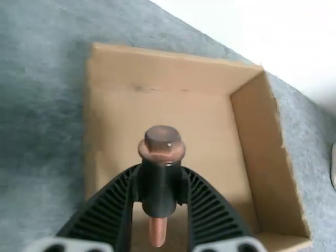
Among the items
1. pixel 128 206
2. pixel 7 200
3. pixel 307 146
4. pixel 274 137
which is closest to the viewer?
pixel 128 206

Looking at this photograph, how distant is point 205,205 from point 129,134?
0.380ft

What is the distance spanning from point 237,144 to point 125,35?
0.155 m

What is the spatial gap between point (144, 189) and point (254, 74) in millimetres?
164

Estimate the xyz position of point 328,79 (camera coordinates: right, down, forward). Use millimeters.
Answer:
(193, -58, 298)

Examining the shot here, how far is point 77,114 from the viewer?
0.604 feet

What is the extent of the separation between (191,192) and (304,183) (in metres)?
0.223

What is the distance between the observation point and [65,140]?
175 millimetres

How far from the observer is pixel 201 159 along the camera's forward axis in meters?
0.219

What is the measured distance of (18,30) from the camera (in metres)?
0.185

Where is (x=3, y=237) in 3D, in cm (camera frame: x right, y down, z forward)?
(-10.3, 6.7, 14.2)

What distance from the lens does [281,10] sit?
0.769 feet

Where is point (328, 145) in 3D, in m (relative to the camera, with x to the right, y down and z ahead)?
(0.205, 0.026, 0.316)

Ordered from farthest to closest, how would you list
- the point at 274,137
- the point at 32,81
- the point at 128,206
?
the point at 274,137
the point at 32,81
the point at 128,206

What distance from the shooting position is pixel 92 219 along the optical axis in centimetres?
8.4

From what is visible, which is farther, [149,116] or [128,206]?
[149,116]

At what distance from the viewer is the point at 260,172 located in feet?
0.716

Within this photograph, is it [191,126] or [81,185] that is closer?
[81,185]

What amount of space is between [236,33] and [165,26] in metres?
0.081

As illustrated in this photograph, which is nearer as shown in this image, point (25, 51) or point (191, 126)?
point (25, 51)

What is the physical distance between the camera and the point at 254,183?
22.5 cm

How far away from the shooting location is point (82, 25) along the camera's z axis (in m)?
0.212

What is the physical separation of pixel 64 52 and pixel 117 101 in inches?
2.30
